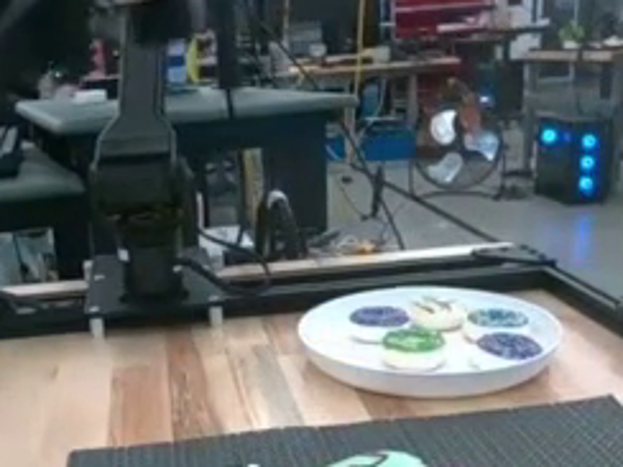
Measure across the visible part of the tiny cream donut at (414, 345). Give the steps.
Physical size ≈ 4.5 cm
Edges: (381, 350), (445, 350)
Size in pixels = 445 - 381 = 64 px
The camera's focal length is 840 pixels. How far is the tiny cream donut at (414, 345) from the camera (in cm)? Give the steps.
Distance = focal length * physical size / size in pixels = 840 * 4.5 / 64 = 59.1 cm
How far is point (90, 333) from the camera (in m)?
0.75
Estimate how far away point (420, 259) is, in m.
0.83
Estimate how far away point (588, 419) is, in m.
0.52
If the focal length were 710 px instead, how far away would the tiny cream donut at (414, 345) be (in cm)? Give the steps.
Distance = focal length * physical size / size in pixels = 710 * 4.5 / 64 = 49.9 cm
